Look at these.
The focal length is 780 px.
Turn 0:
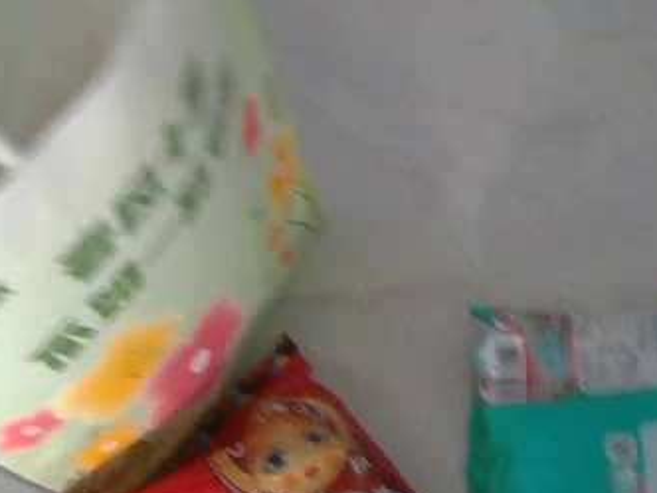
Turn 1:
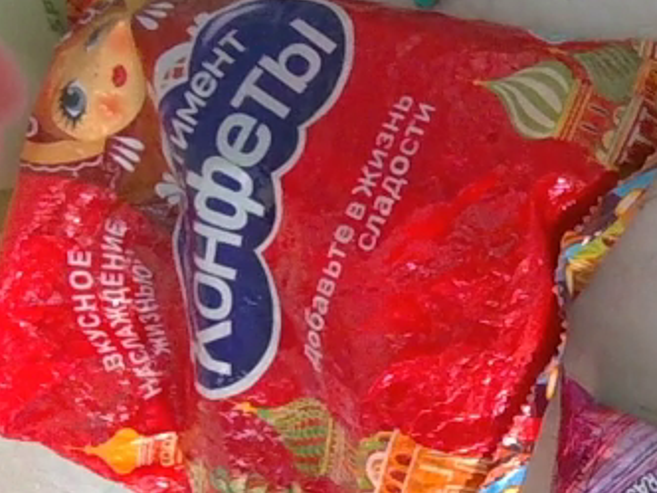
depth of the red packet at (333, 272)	0.201 m
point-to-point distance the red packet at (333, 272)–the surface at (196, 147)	0.054 m
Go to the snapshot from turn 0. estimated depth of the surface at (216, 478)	0.342 m
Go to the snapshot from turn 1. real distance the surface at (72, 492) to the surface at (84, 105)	0.289 m
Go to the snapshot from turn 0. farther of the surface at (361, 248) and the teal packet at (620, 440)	the surface at (361, 248)
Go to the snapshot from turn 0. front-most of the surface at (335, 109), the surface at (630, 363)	the surface at (630, 363)
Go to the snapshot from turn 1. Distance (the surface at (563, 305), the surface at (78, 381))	0.177 m
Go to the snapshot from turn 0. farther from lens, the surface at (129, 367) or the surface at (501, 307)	the surface at (501, 307)
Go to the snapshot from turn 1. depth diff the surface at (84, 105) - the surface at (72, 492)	-0.213 m
